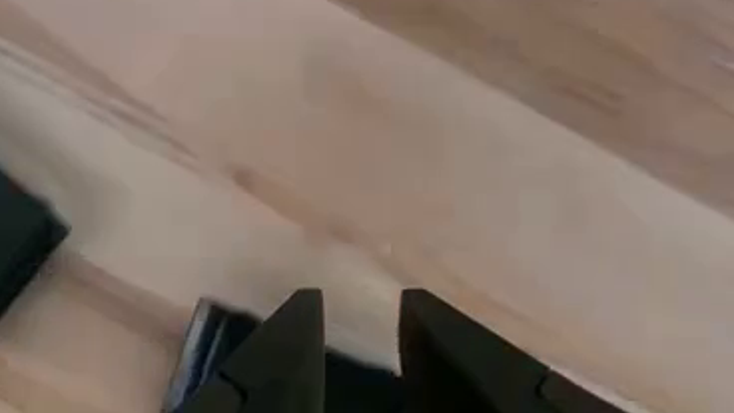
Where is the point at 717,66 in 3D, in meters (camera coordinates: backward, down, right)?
(-0.143, -0.029, 0.073)

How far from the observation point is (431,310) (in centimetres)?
9.6

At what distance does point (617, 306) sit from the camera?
0.163m

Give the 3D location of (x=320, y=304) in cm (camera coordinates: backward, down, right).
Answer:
(-9.7, 1.5, -0.7)

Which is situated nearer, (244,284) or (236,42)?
(236,42)

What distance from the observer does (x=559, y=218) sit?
155mm

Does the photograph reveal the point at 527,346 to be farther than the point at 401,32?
Yes

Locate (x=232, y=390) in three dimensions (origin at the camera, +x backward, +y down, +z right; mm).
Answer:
(-68, 20, -15)

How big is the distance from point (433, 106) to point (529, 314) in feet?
0.189

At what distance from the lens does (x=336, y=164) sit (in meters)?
0.152

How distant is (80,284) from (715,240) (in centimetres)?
15.7

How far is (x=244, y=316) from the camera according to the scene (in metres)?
0.166

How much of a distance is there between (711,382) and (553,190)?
6.6cm

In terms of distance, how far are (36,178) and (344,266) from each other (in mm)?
81

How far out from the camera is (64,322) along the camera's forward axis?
0.170m

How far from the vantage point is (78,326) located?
170 mm

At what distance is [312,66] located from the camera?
5.70 inches

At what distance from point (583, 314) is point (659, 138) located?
4.6 cm

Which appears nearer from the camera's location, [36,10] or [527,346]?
[36,10]

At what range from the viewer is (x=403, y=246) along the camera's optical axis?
0.521 ft

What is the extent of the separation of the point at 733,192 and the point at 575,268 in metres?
0.038
